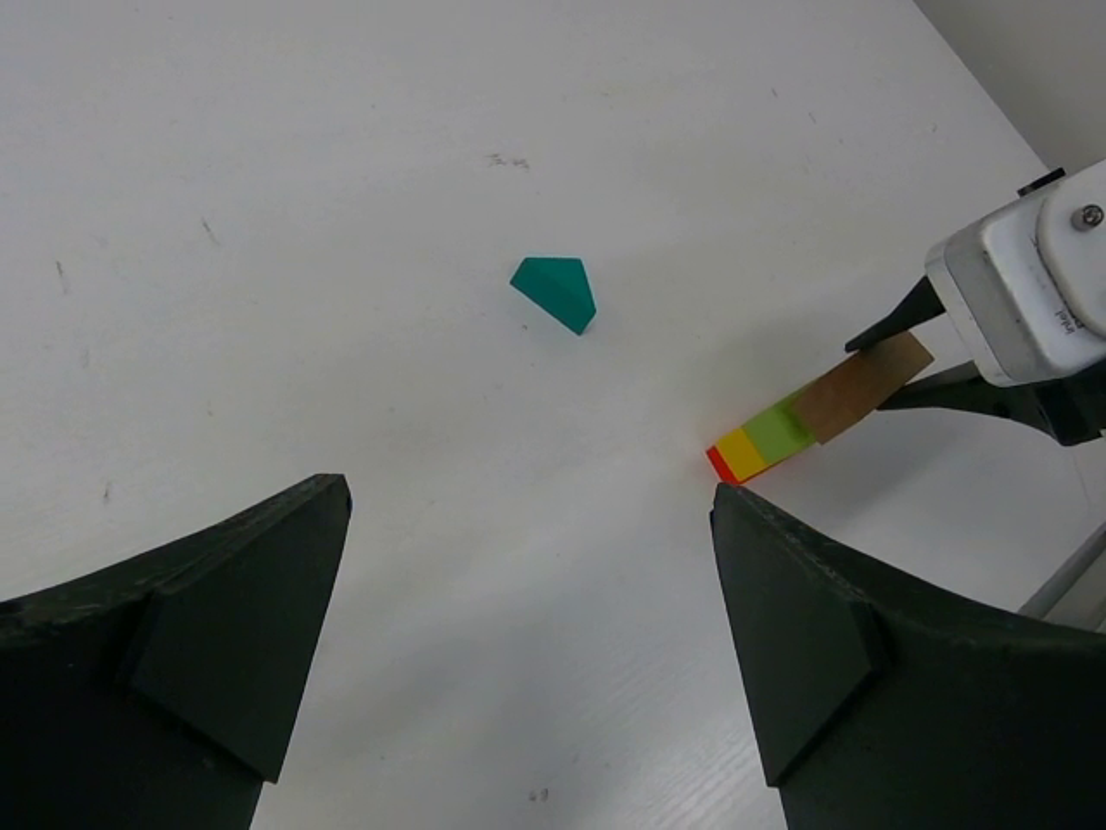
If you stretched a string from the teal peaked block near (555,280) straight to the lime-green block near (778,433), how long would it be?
Roughly 13.6 cm.
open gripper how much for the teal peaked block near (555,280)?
Roughly 4.5 cm.
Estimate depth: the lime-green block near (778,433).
Roughly 32.2 cm.
